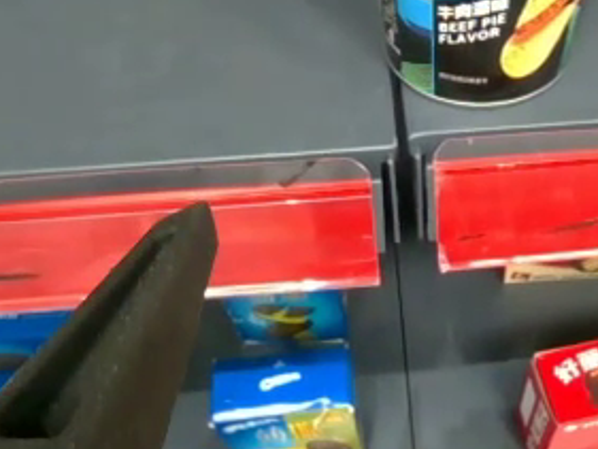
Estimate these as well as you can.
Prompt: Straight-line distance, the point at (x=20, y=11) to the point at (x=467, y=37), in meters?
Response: 0.172 m.

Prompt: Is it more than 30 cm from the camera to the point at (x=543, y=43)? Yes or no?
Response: No.

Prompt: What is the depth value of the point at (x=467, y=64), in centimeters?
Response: 20.7 cm.

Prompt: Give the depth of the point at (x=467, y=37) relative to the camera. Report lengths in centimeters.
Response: 19.9 cm.

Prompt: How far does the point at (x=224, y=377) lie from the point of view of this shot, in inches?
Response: 18.8 in.

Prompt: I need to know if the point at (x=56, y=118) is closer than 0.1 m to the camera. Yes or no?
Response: No.

